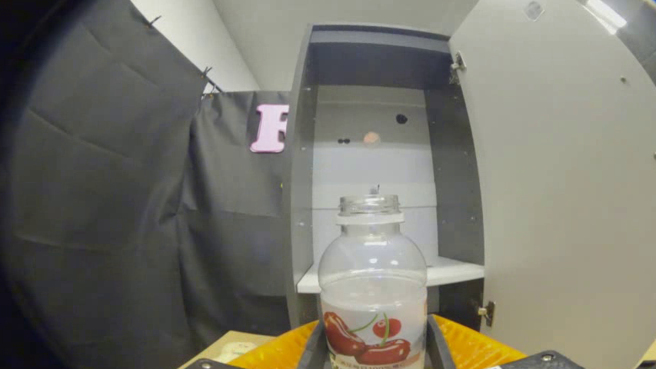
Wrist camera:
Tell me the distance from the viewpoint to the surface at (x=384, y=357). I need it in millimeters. 93 mm
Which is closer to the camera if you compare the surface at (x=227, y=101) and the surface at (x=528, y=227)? the surface at (x=528, y=227)
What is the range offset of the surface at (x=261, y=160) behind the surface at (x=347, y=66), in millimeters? 584 mm
